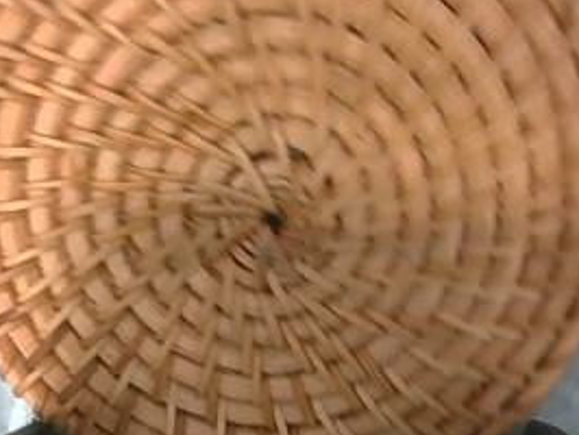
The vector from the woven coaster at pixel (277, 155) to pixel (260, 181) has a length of 5 mm.
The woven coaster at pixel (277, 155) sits 129 mm from the camera.
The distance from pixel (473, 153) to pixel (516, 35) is 17 mm.
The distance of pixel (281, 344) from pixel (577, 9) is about 66 mm.
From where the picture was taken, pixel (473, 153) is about 128 mm away.
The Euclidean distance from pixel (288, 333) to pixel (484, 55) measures 51 mm.
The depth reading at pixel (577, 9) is 123 mm.
